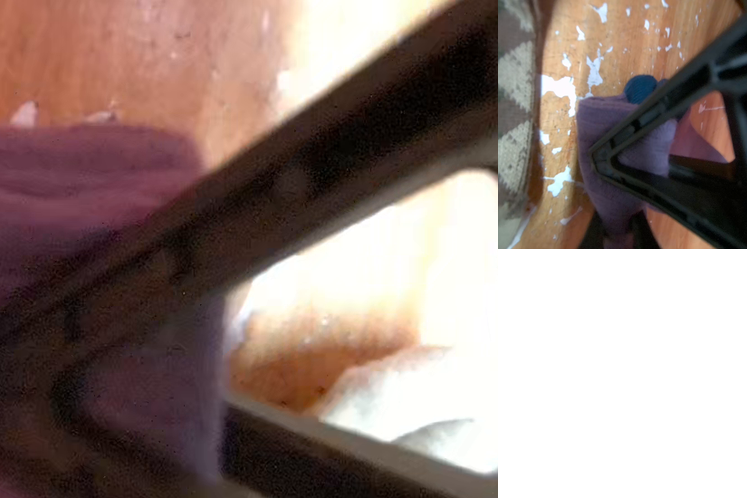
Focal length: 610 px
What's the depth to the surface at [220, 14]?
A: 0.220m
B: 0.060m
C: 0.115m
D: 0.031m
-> C
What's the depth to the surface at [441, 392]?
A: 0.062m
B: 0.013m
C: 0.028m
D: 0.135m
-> D
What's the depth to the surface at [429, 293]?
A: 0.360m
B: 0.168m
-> B
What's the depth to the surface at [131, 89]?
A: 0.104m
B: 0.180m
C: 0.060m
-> A
